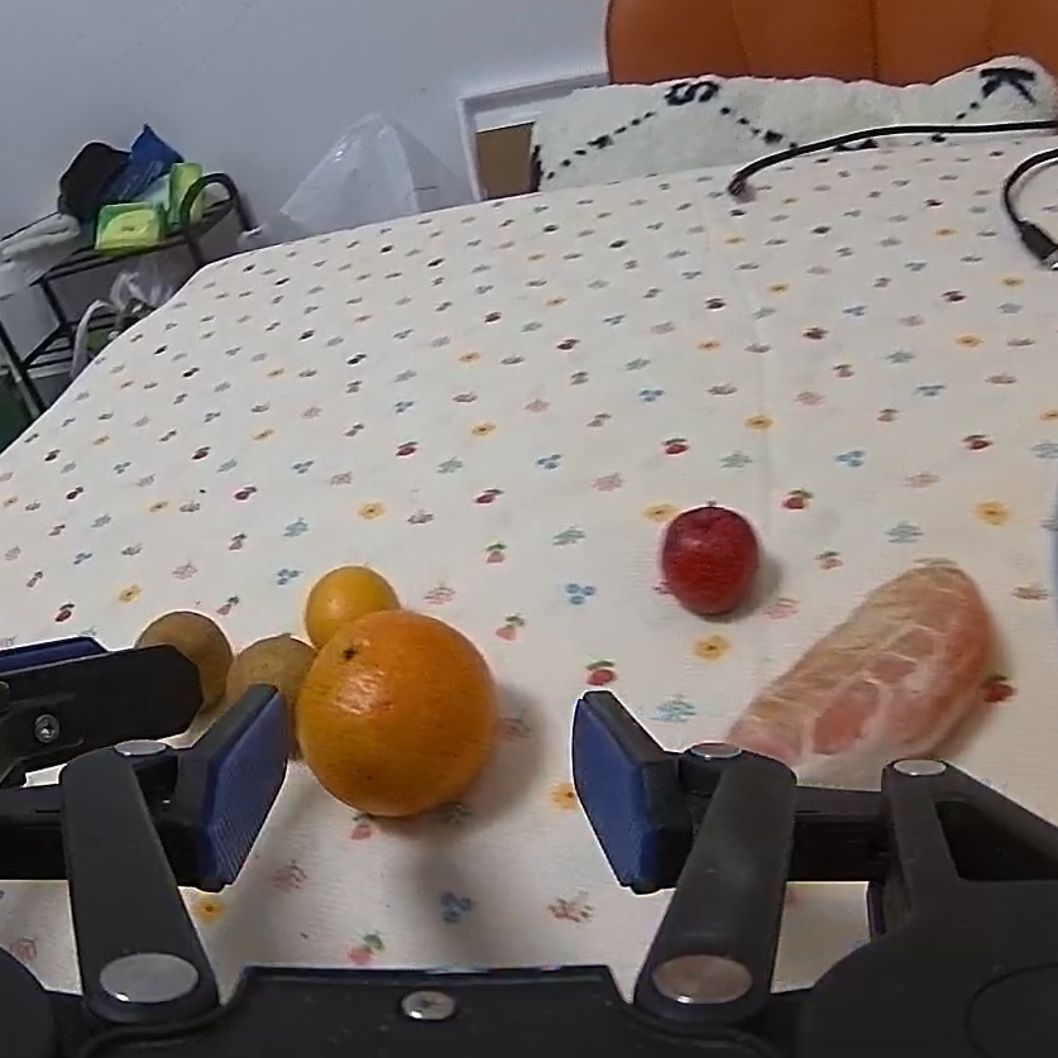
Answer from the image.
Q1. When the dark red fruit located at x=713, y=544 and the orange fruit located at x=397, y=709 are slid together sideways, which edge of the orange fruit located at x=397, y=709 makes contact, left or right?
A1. right

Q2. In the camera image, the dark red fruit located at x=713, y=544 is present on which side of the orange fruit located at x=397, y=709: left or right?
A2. right

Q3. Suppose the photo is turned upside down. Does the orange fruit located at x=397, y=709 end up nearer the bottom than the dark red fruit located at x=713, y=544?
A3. no

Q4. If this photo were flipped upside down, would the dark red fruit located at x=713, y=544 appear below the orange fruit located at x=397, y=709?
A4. yes

